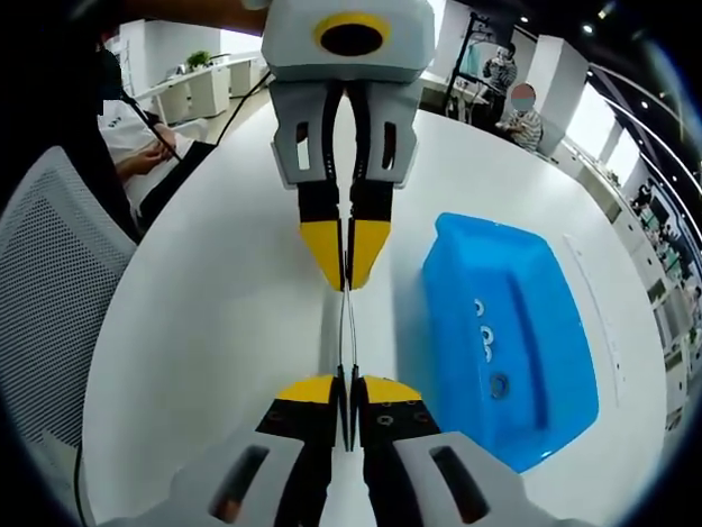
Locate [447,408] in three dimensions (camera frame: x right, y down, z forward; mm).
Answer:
(57, 85, 113)

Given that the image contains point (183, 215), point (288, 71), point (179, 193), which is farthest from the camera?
point (179, 193)

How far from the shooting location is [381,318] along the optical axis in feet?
0.522

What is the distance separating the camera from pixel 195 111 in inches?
85.93

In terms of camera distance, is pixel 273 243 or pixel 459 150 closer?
pixel 273 243

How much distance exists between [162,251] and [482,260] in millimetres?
286

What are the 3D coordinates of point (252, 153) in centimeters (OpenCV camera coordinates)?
(-13.4, -15.0, 27.9)

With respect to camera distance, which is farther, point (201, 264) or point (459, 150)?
point (459, 150)

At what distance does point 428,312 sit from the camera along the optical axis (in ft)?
0.543

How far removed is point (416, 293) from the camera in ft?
0.575

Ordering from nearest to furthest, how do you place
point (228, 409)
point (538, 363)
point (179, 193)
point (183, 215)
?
point (228, 409)
point (538, 363)
point (183, 215)
point (179, 193)

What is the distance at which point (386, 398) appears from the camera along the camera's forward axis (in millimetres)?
83

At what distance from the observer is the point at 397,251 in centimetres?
19.9

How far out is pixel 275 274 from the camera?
16.9 centimetres

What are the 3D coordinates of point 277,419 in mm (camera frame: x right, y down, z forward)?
(-24, 51, 63)

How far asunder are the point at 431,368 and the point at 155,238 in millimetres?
265

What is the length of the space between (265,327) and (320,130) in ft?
0.402

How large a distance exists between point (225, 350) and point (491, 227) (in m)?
0.209

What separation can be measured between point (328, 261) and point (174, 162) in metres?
0.788

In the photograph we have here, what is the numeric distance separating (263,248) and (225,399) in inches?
4.63

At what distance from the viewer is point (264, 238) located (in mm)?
190

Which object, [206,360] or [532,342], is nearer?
[206,360]

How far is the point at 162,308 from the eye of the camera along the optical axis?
0.136 metres
